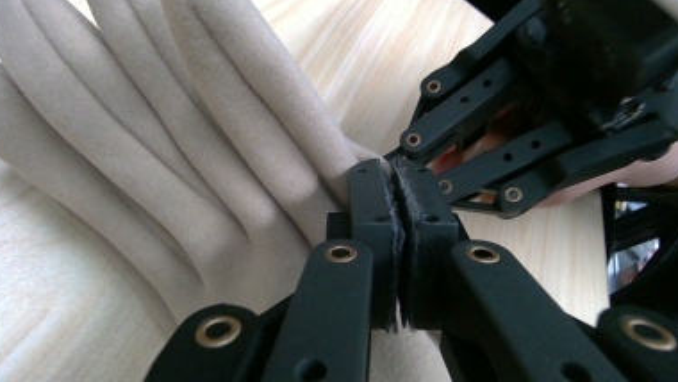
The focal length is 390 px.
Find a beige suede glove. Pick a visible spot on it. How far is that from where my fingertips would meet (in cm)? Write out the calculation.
Where the fingertips would meet: pixel (388, 190), depth ≈ 11.2 cm
Beige suede glove: pixel (154, 116), depth ≈ 11.6 cm
Forward = object depth − fingertip depth = 11.6 − 11.2 = 0.4 cm
Right of the fingertips ≈ -7.0 cm
Down from the fingertips ≈ -2.2 cm
Distance = √(forward² + right² + down²) = √(0.4² + (-7.0)² + (-2.2)²) = 7.3 cm
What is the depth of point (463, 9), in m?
0.342
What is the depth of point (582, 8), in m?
0.113
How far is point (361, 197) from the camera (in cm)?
8.8
